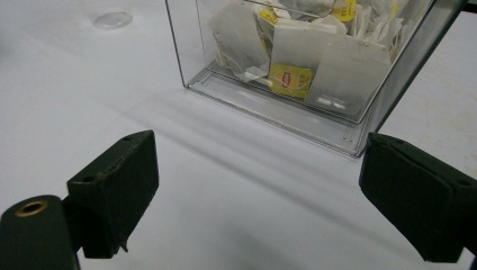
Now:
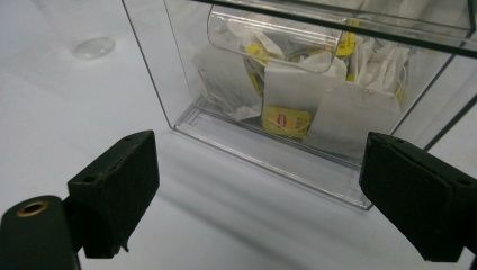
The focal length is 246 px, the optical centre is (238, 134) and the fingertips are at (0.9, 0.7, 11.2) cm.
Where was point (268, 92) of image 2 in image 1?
[275, 50]
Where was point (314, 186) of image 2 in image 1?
[313, 137]
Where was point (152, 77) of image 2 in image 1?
[174, 38]
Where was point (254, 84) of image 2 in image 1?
[263, 46]
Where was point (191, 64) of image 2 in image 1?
[208, 27]
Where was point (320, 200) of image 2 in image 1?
[317, 149]
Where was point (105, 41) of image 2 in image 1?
[123, 15]
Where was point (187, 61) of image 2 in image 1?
[204, 24]
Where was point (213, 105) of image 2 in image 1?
[224, 68]
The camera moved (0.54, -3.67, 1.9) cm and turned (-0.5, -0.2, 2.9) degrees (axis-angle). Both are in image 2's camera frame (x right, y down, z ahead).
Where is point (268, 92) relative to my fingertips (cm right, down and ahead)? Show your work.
In image 1: (275, 50)
Lens distortion: small
With the camera's turn undone = (275, 50) rotated by (0.5, 0.2, -2.9) degrees = (272, 46)
Disparity in y = 46 - 92 = -46 px
Pixels from centre = 46 - 134 = -88 px
Depth = (focal length * move down - pixels from centre * move ahead) / disparity = (246 * (-3.67) - (-88) * 1.9) / (-46) = (-902.82 - (-167.2)) / (-46) = -735.62 / (-46) = 16.0 cm
Right of the camera = (x - centre x) * depth / focal length = (268 - 238) * 16.0 / 246 = 2.0 cm
Down from the camera = (y - centre y) * depth / focal length = (92 - 134) * 16.0 / 246 = -2.7 cm
From the fingertips = (right, down, depth) - fingertips = (2.0, -2.7, 16.0) - (0.9, 0.7, 11.2) = (1.1, -3.4, 4.8) cm
Between the fingers? no
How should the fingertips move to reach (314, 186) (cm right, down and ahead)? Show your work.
In image 1: (313, 137)
Lens distortion: small
With the camera's turn undone = (313, 137) rotated by (0.5, 0.2, -2.9) degrees = (314, 131)
Disparity in y = 131 - 186 = -55 px
Pixels from centre = 131 - 134 = -3 px
Depth = (focal length * move down - pixels from centre * move ahead) / disparity = (246 * (-3.67) - (-3) * 1.9) / (-55) = (-902.82 - (-5.7)) / (-55) = -897.12 / (-55) = 16.3 cm
Right of the camera = (x - centre x) * depth / focal length = (314 - 238) * 16.3 / 246 = 5.0 cm
Down from the camera = (y - centre y) * depth / focal length = (186 - 134) * 16.3 / 246 = 3.4 cm
From the fingertips = (right, down, depth) - fingertips = (5.0, 3.4, 16.3) - (0.9, 0.7, 11.2) = (4.1, 2.7, 5.1) cm
Between the fingers? no
